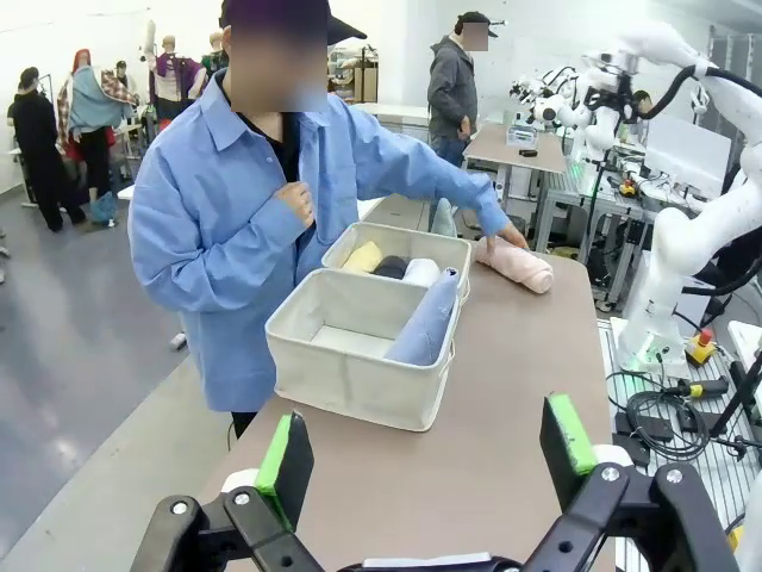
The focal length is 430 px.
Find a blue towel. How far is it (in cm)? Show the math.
Pixel: (419, 342)
Edges: (415, 310), (445, 330)
Size in the image = sqrt((445 - 415)^2 + (330 - 310)^2) = 36 px
True size ≈ 5.9 cm
Depth = focal length * true size / size in the image = 430 * 5.9 / 36 = 70.5 cm
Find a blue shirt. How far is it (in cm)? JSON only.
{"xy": [218, 259], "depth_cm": 66.7}
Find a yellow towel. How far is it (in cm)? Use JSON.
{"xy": [366, 259], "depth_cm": 97.6}
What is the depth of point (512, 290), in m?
1.040
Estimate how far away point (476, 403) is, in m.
0.725
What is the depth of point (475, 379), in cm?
77.5
